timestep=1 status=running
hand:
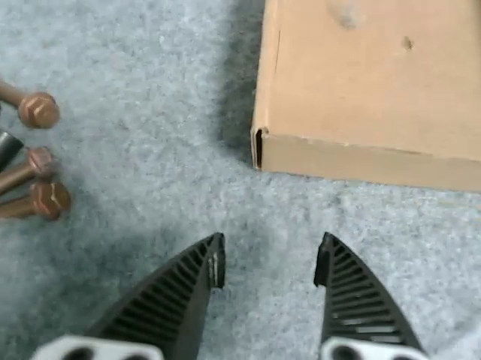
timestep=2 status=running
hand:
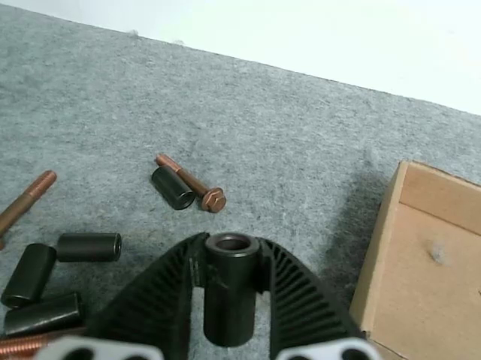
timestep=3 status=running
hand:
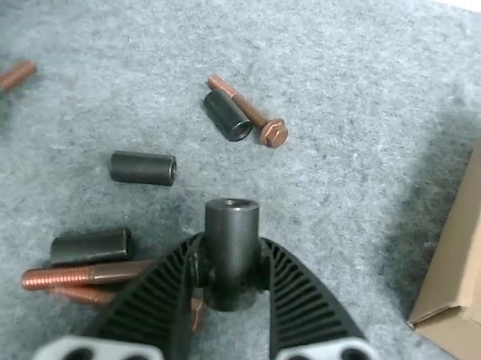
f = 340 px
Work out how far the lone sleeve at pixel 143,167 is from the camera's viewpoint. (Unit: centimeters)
The camera is 18.3 cm from the lone sleeve at pixel 143,167.

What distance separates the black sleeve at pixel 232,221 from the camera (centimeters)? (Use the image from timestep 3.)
Its depth is about 11.5 cm.

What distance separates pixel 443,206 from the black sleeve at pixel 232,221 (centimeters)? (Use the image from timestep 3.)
15.2 cm

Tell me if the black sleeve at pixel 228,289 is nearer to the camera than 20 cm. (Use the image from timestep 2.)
yep

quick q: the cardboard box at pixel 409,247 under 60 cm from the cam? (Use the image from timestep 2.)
yep

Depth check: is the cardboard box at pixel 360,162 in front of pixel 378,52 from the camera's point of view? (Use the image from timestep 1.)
yep

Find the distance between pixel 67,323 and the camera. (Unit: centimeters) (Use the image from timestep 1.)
Roughly 14.5 cm from the viewpoint.

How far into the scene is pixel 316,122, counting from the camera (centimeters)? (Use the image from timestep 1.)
It's roughly 17.9 cm from the lens.

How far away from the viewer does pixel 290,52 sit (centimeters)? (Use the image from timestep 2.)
The camera is 41.7 cm from pixel 290,52.

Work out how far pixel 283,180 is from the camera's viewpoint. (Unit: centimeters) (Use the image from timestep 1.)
It's roughly 16.8 cm from the lens.

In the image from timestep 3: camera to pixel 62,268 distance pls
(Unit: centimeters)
The camera is 15.2 cm from pixel 62,268.

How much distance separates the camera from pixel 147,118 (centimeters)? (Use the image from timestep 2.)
Its depth is about 32.0 cm.

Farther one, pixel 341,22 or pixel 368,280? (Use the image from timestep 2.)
Pixel 341,22 is deeper.

